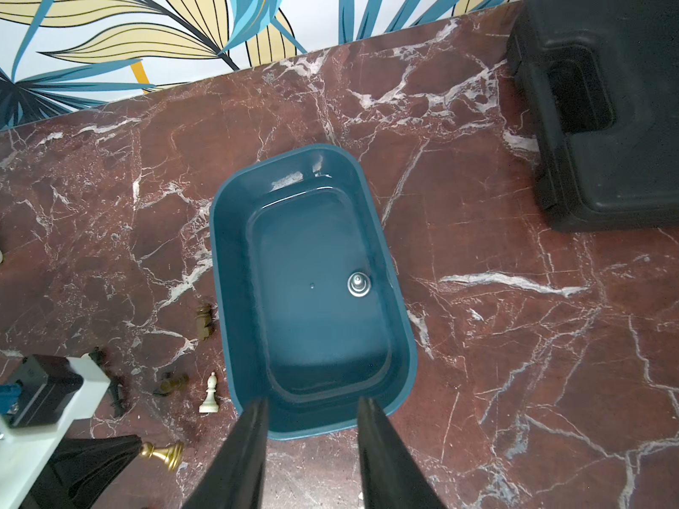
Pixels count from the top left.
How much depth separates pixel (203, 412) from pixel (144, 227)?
3.1 inches
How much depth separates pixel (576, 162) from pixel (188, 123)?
5.4 inches
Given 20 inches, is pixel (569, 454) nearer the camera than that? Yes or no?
Yes
